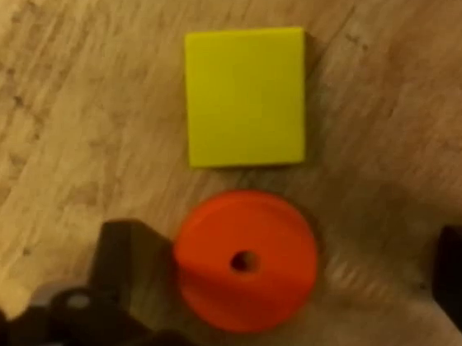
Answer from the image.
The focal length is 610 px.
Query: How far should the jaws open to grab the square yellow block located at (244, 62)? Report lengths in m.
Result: 0.027
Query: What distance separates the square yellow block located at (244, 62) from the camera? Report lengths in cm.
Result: 13.9
